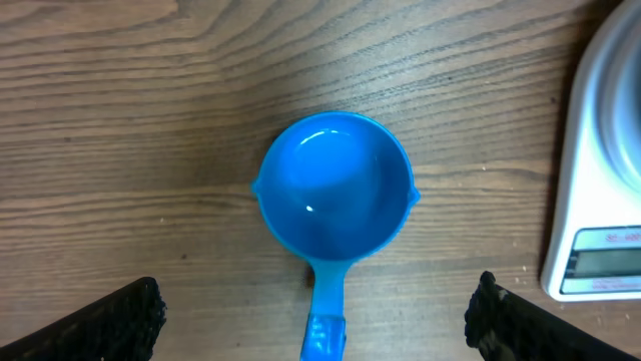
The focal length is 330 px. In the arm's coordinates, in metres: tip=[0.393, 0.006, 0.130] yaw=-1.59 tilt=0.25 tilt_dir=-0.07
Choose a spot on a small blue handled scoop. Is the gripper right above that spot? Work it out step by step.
Small blue handled scoop: at (335, 190)
Where the gripper would land: (317, 190)
Error right in the picture ≈ 0.013 m
Error up in the picture ≈ 0.000 m
Picture right, in the arm's axes = (cos(yaw), sin(yaw)) = (cos(-1.59), sin(-1.59)) = (-0.019, -1.000)
Picture up, in the arm's axes = (-sin(yaw), cos(yaw)) = (1.000, -0.019)
Move = error right × picture right + error up × picture up = 0.013 × (-0.019, -1.000) + 0.000 × (1.000, -0.019) = (0.000, -0.013) m
Target = tip + move = (0.393, 0.006) + (0.000, -0.013) = (0.393, -0.007) m
Distance to move = √(0.000² + (-0.013)²) = 0.013 m
Lined up (within 0.02 m)? 0.013 < 0.02, so yes
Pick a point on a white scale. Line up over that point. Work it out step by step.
White scale: at (593, 261)
Where the gripper would land: (317, 190)
Error right in the picture ≈ 0.195 m
Error up in the picture ≈ -0.046 m
Picture right, in the arm's axes = (cos(yaw), sin(yaw)) = (cos(-1.59), sin(-1.59)) = (-0.019, -1.000)
Picture up, in the arm's axes = (-sin(yaw), cos(yaw)) = (1.000, -0.019)
Move = error right × picture right + error up × picture up = 0.195 × (-0.019, -1.000) + (-0.046) × (1.000, -0.019) = (-0.050, -0.194) m
Target = tip + move = (0.393, 0.006) + (-0.050, -0.194) = (0.343, -0.188) m
Distance to move = √((-0.050)² + (-0.194)²) = 0.200 m
Already lined up (within 0.02 m)? 0.200 ≥ 0.02, so no
